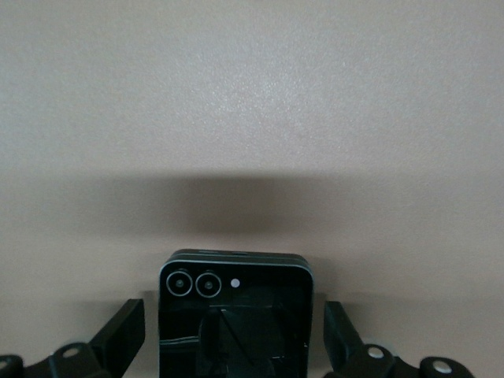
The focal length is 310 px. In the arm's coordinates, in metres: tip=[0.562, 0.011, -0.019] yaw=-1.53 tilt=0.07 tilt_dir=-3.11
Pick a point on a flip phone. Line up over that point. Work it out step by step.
Flip phone: at (235, 315)
Spot straight below the gripper: (235, 307)
Offset right in the image ≈ 0.001 m
Offset up in the image ≈ 0.011 m (as if seen from straight overhead; perspective puts the point's pixel below the landing spot)
Image right, in the arm's axes = (cos(yaw), sin(yaw)) = (cos(-1.53), sin(-1.53)) = (0.041, -0.999)
Image up, in the arm's axes = (-sin(yaw), cos(yaw)) = (0.999, 0.041)
Move = offset right × image right + offset up × image up = 0.001 × (0.041, -0.999) + 0.011 × (0.999, 0.041) = (0.011, -0.001) m
Target = tip + move = (0.562, 0.011) + (0.011, -0.001) = (0.573, 0.010) m
Length of the move = √(0.011² + (-0.001)²) = 0.011 m
Already lined up (within 0.02 m)? 0.011 < 0.02, so yes
